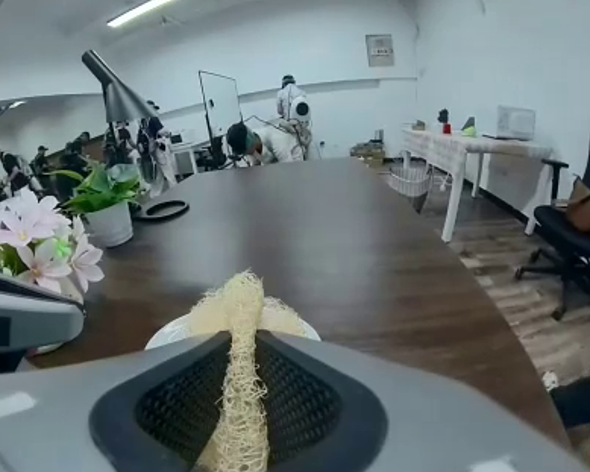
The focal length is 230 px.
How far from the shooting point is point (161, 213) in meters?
0.58

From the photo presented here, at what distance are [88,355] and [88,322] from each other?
66 millimetres

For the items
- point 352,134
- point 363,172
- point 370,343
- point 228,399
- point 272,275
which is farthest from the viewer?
point 352,134

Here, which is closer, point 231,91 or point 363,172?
point 363,172

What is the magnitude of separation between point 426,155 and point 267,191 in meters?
1.66

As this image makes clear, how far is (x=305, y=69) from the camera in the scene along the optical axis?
3.38m

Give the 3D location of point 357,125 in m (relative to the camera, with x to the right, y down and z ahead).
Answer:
(1.128, -1.893, 3.772)

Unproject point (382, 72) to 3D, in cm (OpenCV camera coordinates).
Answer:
(156.9, -267.2, 331.2)

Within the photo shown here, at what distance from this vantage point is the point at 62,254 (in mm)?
179

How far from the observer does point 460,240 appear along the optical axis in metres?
1.74

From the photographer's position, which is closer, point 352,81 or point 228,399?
point 228,399

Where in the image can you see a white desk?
[481, 152]

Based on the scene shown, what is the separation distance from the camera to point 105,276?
0.33 metres

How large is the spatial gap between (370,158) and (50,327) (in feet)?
13.61

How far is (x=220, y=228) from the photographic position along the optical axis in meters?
0.47

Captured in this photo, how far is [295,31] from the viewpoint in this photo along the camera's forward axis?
3.07m

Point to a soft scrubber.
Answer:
(237, 363)

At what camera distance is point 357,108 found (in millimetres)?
3642

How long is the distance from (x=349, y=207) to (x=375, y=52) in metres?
4.15
